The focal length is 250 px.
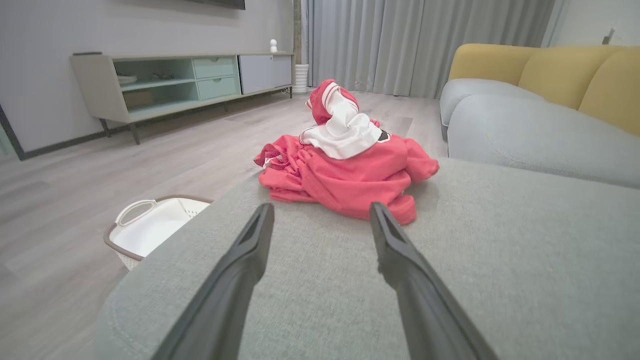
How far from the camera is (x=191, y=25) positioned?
1.954m

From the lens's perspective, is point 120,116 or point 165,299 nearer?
point 165,299

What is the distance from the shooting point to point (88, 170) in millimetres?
1206

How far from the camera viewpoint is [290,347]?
17.1cm

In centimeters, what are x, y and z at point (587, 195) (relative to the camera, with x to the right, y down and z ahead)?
(37.6, 0.7, 32.6)

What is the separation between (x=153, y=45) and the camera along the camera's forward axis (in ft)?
5.687

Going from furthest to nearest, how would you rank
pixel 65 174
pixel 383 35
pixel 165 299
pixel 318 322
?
pixel 383 35 → pixel 65 174 → pixel 165 299 → pixel 318 322

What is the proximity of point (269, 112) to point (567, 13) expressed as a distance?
119.33 inches

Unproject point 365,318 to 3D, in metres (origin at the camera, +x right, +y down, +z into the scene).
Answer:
(0.035, 0.097, 0.186)

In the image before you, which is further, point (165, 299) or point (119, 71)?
point (119, 71)

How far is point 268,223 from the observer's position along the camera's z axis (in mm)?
97

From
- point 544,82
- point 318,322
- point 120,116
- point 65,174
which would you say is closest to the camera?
point 318,322

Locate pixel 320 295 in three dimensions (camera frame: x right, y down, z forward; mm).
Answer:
(0, 87, 203)

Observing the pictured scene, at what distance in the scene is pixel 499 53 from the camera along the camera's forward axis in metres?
2.225

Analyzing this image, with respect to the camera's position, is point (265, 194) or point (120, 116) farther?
point (120, 116)

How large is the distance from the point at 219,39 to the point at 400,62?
7.678ft

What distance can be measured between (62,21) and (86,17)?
13.3cm

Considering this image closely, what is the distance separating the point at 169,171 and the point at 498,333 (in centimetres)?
137.9

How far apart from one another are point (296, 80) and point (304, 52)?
59.1 centimetres

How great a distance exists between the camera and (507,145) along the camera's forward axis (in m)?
0.637

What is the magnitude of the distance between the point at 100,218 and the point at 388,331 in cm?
111.6

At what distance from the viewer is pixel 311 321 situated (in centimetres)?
18.6

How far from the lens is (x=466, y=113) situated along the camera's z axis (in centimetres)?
114.4
